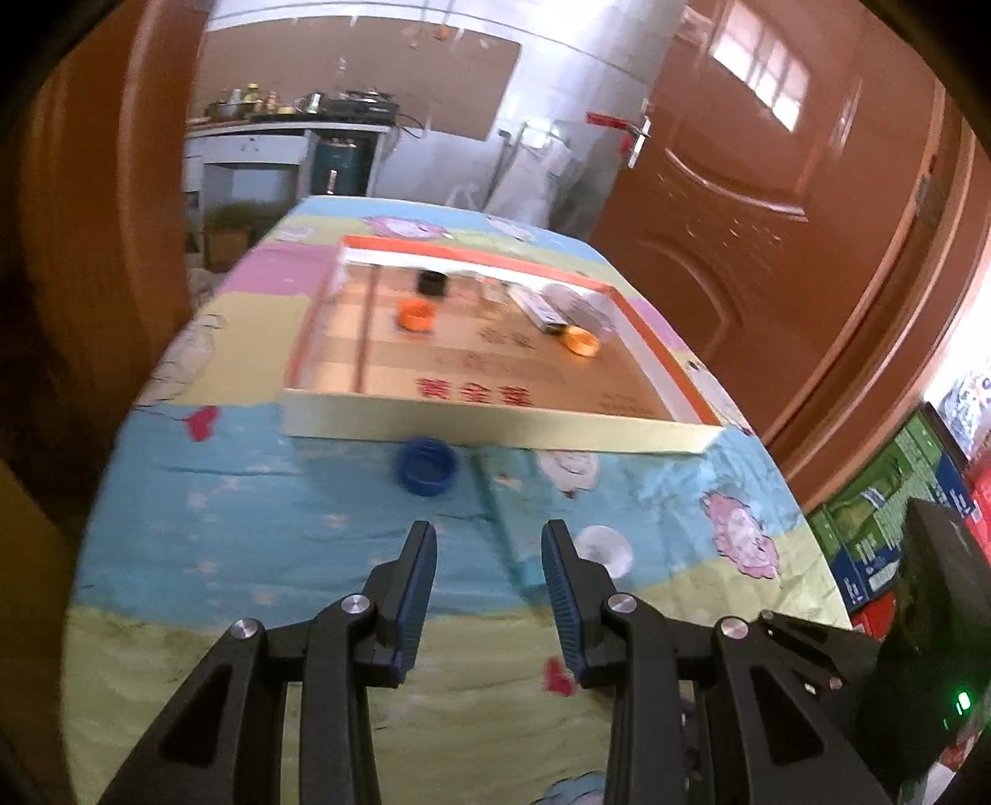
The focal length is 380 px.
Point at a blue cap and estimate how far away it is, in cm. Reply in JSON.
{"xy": [428, 462], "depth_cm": 18.9}
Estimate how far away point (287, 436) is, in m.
0.180
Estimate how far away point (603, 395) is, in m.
0.290
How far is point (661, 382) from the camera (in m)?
0.324
